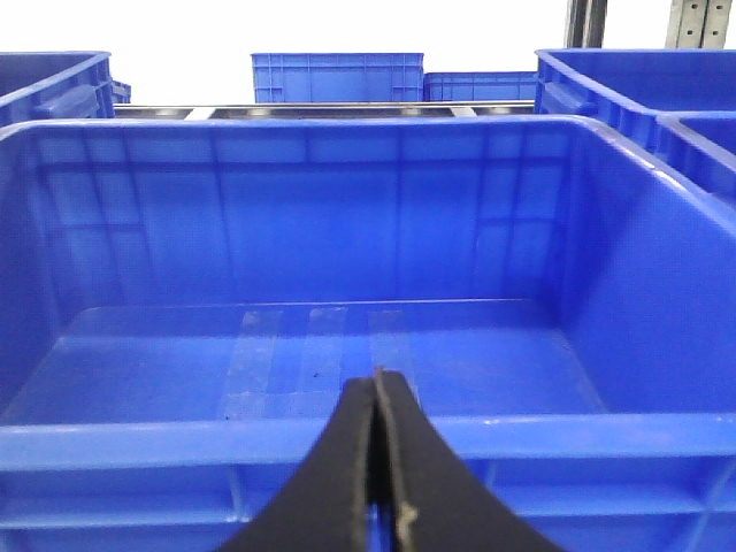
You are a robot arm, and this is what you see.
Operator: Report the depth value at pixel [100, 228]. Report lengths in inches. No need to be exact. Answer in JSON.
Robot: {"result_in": 18}
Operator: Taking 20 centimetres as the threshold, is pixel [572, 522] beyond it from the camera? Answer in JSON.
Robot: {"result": false}
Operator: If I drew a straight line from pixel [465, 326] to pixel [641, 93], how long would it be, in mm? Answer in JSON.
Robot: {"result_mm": 506}
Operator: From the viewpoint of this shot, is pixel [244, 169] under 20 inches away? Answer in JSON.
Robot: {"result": true}
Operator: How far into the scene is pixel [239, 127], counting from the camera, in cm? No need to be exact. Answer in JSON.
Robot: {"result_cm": 42}
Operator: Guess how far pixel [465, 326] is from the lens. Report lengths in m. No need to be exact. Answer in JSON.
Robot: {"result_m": 0.46}
